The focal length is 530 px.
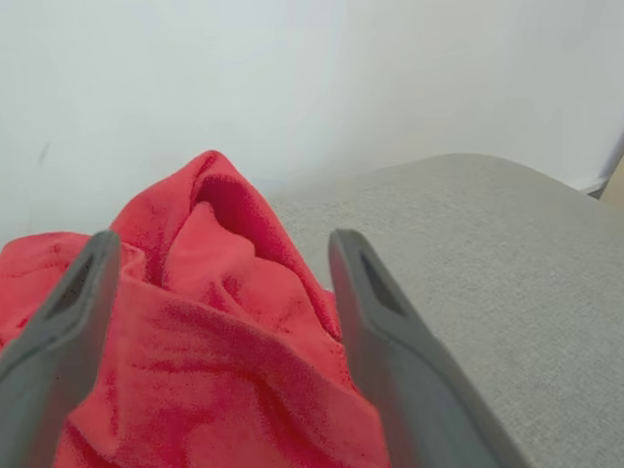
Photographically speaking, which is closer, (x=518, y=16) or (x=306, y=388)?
(x=306, y=388)

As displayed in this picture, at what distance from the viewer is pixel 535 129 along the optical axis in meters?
0.939

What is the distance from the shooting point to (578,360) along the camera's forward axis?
328 millimetres

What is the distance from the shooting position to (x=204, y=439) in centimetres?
12.2

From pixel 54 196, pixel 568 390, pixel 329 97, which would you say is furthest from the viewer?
pixel 329 97

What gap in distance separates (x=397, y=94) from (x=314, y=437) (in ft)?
1.933

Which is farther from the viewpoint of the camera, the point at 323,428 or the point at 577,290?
the point at 577,290

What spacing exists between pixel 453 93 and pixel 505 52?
107mm

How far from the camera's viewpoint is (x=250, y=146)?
544 mm

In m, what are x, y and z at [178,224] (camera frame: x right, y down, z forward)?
(-0.049, -0.003, 0.185)

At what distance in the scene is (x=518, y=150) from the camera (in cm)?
93.8

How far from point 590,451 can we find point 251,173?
39.4 centimetres

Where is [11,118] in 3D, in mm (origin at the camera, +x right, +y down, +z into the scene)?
(-231, -90, 366)

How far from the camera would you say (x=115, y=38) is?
1.292ft

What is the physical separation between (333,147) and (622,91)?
758mm

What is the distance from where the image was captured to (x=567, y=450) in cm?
26.3

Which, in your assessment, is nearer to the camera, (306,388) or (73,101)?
(306,388)

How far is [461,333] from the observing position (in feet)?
1.041

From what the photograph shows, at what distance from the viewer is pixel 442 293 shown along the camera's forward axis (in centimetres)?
35.1

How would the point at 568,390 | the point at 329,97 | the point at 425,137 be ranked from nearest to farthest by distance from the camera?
the point at 568,390, the point at 329,97, the point at 425,137

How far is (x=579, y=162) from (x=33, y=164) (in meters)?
1.063

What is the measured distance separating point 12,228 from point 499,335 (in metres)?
0.377

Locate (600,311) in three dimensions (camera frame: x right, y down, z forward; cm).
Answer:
(19.2, 5.2, 38.6)
